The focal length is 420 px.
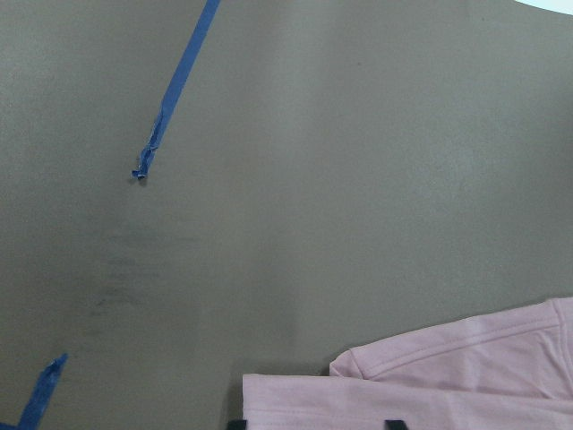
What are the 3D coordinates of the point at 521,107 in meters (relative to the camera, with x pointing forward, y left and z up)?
(0.315, -0.178, 0.084)

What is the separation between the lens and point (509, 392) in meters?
0.234

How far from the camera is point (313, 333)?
23.5 cm

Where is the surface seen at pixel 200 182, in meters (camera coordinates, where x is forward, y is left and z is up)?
(0.263, 0.055, 0.022)

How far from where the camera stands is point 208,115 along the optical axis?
0.283 m

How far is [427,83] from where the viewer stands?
31.4 cm

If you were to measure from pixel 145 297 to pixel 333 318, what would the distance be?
10.7cm

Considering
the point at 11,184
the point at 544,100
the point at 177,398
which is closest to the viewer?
the point at 177,398

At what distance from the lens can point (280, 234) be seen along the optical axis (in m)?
0.256

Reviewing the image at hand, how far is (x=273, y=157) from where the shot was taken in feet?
0.905

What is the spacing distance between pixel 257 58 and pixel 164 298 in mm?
184

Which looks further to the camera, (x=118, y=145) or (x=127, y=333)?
(x=118, y=145)

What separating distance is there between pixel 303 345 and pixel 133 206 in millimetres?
130

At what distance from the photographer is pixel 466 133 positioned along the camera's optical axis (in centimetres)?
30.0

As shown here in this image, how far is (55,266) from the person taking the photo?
0.235 m

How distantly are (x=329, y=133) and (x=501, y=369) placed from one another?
0.180m

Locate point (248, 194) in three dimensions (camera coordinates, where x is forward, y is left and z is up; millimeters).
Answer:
(264, 24, 14)

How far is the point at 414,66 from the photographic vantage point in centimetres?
31.9

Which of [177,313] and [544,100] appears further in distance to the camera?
[544,100]

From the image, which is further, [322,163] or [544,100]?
[544,100]

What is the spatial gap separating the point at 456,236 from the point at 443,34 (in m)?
0.175

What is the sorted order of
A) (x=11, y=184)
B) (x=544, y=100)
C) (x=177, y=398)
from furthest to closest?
(x=544, y=100) > (x=11, y=184) > (x=177, y=398)

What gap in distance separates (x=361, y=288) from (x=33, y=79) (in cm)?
25.6
